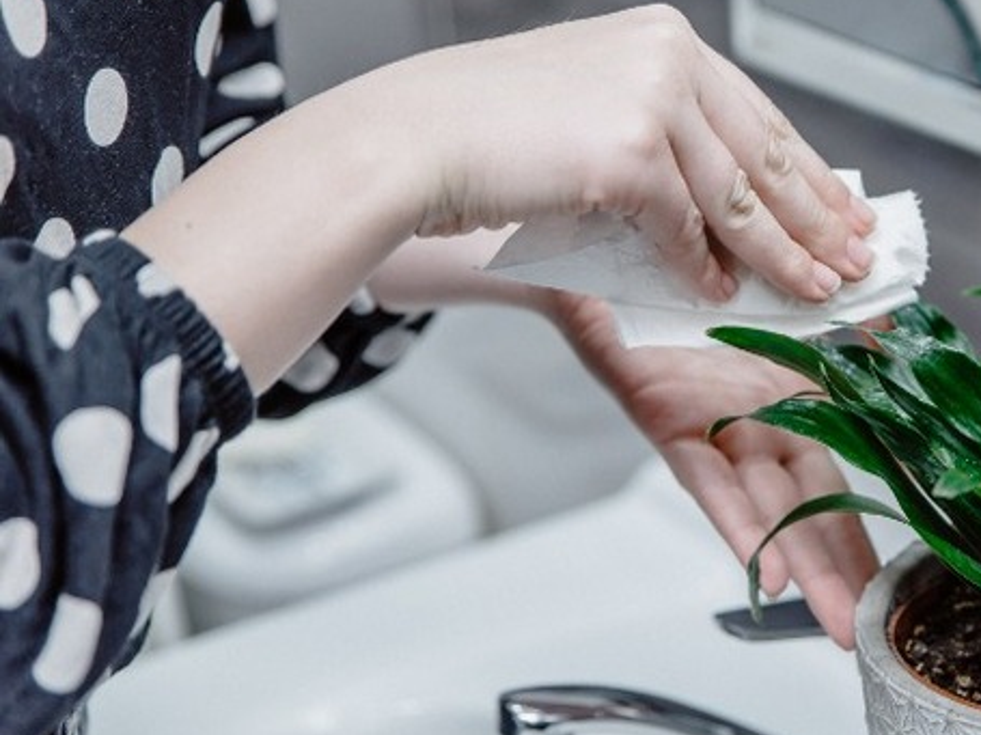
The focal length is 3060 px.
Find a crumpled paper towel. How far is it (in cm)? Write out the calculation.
Pixel: (688, 313)
Endpoints: (486, 266), (926, 274)
Apparent span = sqrt((926 - 486)**2 + (274 - 266)**2) = 440 px
True span ~ 13.0 cm
Distance = focal length * true span / apparent span = 3060 * 13.0 / 440 = 90.4 cm
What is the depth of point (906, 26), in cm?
116.5
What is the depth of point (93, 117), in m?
0.965
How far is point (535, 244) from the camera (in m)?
0.871
